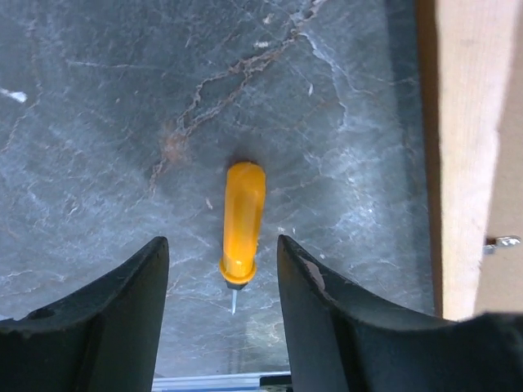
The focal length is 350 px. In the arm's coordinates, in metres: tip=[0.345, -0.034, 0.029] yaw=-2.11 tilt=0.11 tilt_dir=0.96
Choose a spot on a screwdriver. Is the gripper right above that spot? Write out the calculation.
Screwdriver: at (245, 181)
Where the gripper would land: (223, 230)
Offset right in the image ≈ 0.009 m
Offset up in the image ≈ 0.028 m
Image right, in the arm's axes = (cos(yaw), sin(yaw)) = (cos(-2.11), sin(-2.11)) = (-0.513, -0.858)
Image up, in the arm's axes = (-sin(yaw), cos(yaw)) = (0.858, -0.513)
Move = offset right * image right + offset up * image up = 0.009 * (-0.513, -0.858) + 0.028 * (0.858, -0.513) = (0.019, -0.022) m
Target = tip + move = (0.345, -0.034) + (0.019, -0.022) = (0.364, -0.056) m
Distance to move = sqrt(0.019^2 + (-0.022)^2) = 0.029 m
Lined up (within 0.02 m)? 0.029 >= 0.02, so no
